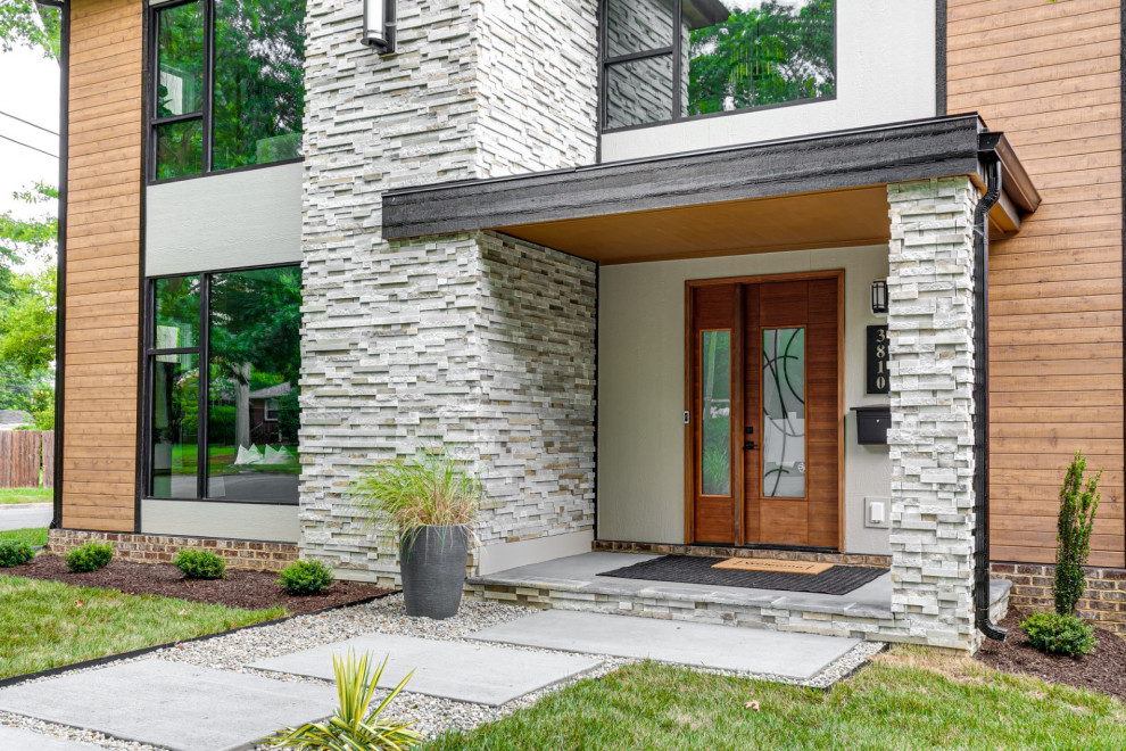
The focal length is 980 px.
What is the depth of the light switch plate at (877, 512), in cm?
715.6
